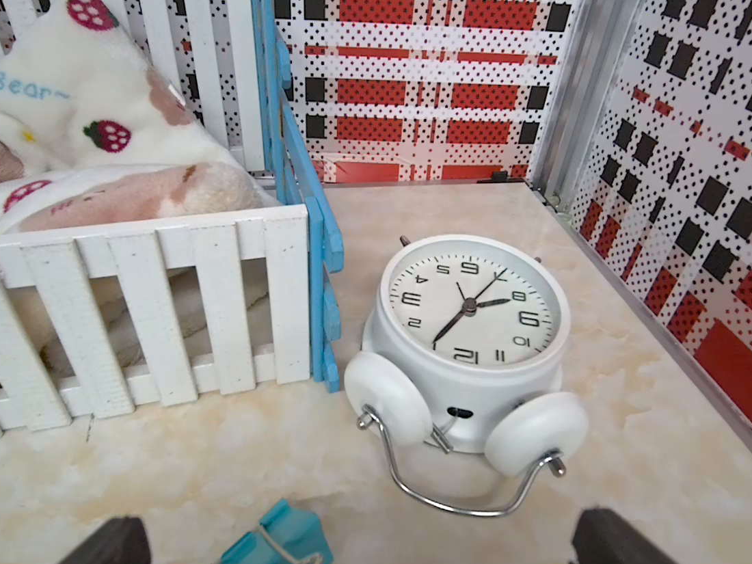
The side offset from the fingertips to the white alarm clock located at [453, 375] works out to 4.5 centimetres to the right.
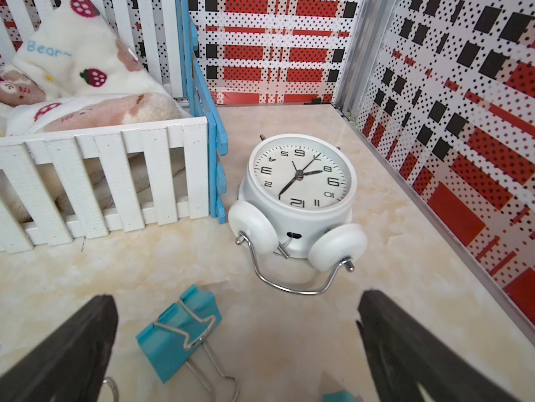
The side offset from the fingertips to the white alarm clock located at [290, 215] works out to 4.5 centimetres to the right.
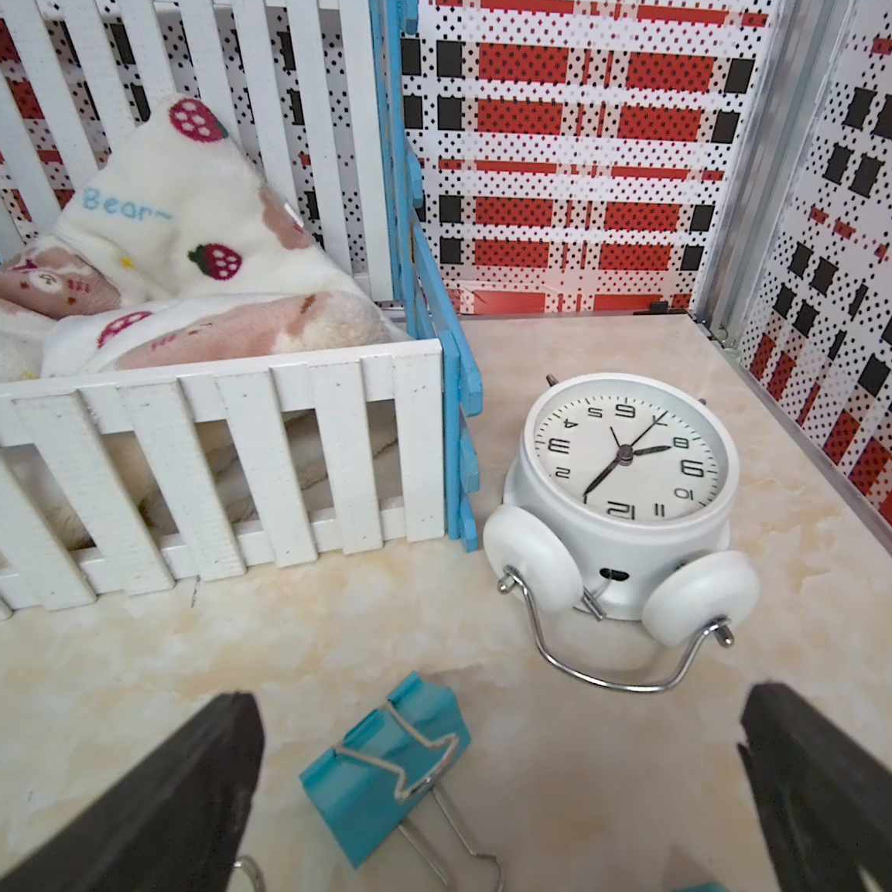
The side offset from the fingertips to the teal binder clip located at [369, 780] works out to 4.0 centimetres to the left.
